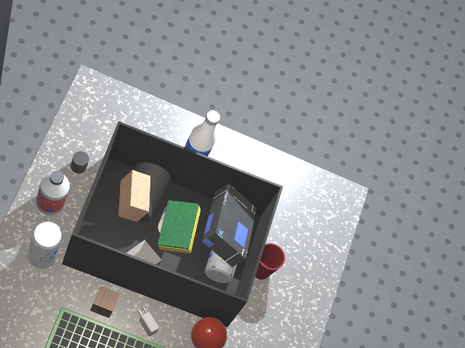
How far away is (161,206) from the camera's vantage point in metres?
2.671

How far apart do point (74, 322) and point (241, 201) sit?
465 millimetres

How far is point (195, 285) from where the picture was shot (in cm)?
243.9

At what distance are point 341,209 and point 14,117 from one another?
120.2 cm

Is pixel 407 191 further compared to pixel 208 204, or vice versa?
pixel 407 191

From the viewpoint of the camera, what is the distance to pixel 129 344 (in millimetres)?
2489

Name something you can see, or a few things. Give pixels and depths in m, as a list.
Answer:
- sponge [179,226]: 2.495 m
- bottle [52,193]: 2.505 m

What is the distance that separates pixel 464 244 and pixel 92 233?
1.551 meters

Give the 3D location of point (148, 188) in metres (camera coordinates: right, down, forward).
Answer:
(-0.187, 0.032, 2.537)

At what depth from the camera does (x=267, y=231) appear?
2.523 metres

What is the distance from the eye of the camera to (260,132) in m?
3.702

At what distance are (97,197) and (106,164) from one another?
89 millimetres

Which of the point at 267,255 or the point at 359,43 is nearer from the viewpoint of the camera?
the point at 267,255

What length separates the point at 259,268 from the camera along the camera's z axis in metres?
2.599

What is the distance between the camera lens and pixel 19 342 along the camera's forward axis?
8.025ft

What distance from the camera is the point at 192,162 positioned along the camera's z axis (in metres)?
2.597

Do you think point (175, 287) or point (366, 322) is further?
point (366, 322)

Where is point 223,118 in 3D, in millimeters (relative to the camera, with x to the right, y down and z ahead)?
(-29, -180, 3690)
